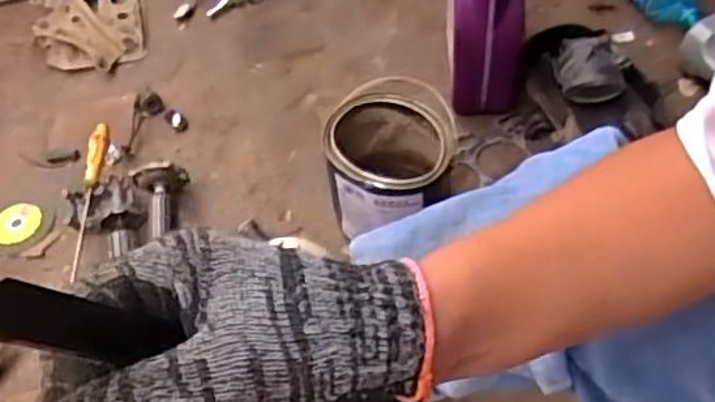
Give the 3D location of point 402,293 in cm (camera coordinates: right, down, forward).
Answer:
(1.6, 3.2, 25.8)

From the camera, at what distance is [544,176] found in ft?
1.433

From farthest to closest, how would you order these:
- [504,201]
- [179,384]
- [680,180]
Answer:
1. [504,201]
2. [680,180]
3. [179,384]

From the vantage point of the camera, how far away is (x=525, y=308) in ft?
0.968

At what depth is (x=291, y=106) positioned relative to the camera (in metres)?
1.123

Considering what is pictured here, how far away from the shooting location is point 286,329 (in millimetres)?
234

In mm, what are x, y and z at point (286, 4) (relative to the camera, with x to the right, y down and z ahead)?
(-119, -330, 1230)

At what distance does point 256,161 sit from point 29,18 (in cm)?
46.6

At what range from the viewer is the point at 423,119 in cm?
93.2

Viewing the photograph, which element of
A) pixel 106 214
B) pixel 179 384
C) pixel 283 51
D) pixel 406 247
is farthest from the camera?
pixel 283 51

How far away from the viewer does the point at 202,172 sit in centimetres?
105.1

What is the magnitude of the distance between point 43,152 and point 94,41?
0.216 meters

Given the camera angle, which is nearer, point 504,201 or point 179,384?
point 179,384

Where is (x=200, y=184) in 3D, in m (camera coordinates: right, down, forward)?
(-0.221, -0.024, 1.051)

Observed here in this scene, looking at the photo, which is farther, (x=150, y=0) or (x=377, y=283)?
(x=150, y=0)

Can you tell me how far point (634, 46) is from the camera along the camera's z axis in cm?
115.0

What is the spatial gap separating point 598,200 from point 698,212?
0.171ft

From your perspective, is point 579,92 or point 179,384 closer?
point 179,384

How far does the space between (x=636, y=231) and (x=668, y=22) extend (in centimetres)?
95.7

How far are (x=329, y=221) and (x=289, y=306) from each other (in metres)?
0.767

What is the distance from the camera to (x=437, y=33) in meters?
1.189

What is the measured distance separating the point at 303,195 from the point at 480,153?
0.854 ft

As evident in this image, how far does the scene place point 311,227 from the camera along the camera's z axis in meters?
1.006
